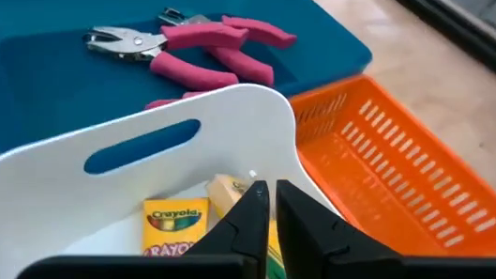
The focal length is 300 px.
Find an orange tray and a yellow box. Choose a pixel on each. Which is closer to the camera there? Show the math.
Orange tray: pixel (398, 184), depth ≈ 23.8 cm
Yellow box: pixel (175, 219), depth ≈ 16.1 cm
Depths: 16.1 < 23.8
Closer: yellow box
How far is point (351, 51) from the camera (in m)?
0.261
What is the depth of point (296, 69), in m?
0.300
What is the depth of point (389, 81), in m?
0.352
